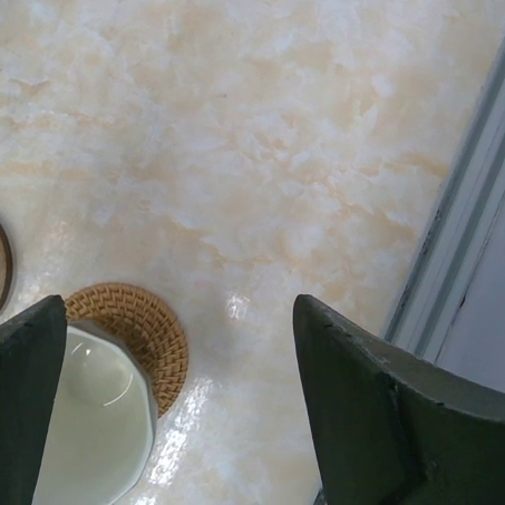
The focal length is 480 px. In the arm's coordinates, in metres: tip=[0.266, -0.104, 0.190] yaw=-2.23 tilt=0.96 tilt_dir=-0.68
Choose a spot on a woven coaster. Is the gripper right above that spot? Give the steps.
Woven coaster: pixel (130, 312)
Where the gripper would land: (173, 294)
Offset right in the image ≈ -0.029 m
Offset up in the image ≈ -0.013 m
Image right, in the arm's axes = (cos(yaw), sin(yaw)) = (cos(-2.23), sin(-2.23)) = (-0.612, -0.790)
Image up, in the arm's axes = (-sin(yaw), cos(yaw)) = (0.790, -0.612)
Move = offset right · image right + offset up · image up = -0.029 · (-0.612, -0.790) + (-0.013) · (0.790, -0.612) = (0.007, 0.031) m
New position = tip + move = (0.266, -0.104) + (0.007, 0.031) = (0.273, -0.073) m
Length of the move = √(0.007² + 0.031²) = 0.032 m
Lined up (within 0.02 m)? 0.032 ≥ 0.02, so no
